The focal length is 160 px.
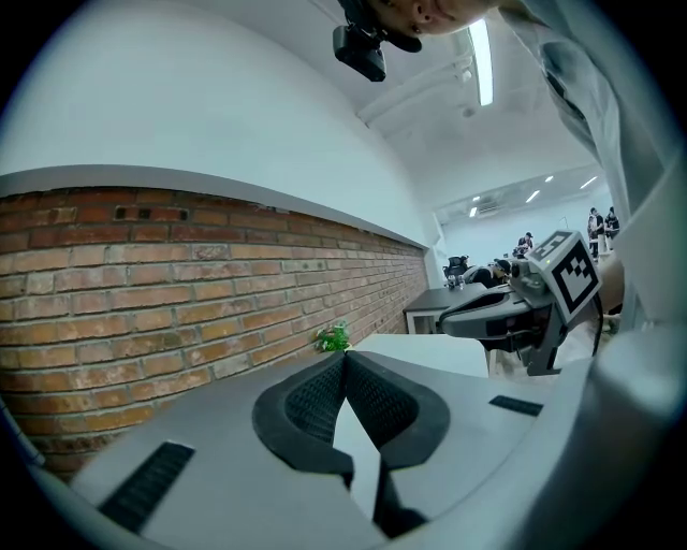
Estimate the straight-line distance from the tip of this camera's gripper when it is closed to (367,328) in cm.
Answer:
95.1

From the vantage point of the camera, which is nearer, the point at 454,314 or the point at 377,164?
the point at 454,314

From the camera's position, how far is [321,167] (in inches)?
28.00

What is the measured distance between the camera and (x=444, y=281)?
2.915 metres

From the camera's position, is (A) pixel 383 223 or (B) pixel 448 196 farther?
(B) pixel 448 196

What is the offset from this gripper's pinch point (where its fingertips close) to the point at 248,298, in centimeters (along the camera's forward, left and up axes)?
(38.5, 32.8, -3.7)

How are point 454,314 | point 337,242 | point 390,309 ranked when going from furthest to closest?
point 390,309 > point 337,242 > point 454,314

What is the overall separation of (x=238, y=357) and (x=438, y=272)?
3.196 metres

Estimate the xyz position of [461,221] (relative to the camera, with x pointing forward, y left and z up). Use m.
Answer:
(4.372, -3.675, 1.554)

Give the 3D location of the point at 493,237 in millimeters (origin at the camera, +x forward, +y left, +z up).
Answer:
(3830, -4471, 996)

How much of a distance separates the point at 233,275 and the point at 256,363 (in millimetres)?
301

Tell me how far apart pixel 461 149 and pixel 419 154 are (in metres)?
0.827

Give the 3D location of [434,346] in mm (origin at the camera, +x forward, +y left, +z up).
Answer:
(645, -408, -343)

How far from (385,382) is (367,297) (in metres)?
1.022

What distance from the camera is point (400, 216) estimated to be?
1600mm

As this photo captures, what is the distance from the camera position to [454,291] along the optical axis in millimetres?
1854

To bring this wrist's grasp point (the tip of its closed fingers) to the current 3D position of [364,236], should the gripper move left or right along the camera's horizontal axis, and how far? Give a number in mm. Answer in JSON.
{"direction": "right", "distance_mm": 143}

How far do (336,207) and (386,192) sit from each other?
924mm

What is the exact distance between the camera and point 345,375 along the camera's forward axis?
0.097 m

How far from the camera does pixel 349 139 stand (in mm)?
1070

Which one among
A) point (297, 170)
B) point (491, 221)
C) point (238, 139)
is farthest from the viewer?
point (491, 221)

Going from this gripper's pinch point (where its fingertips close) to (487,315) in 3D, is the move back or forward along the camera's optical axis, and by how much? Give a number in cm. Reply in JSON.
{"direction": "forward", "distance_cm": 3.1}

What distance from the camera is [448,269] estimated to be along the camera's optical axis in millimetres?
2717

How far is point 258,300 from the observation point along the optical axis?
520mm

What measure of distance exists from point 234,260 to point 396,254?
60.43 inches

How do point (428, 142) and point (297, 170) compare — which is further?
point (428, 142)

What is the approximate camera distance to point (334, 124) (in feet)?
3.069
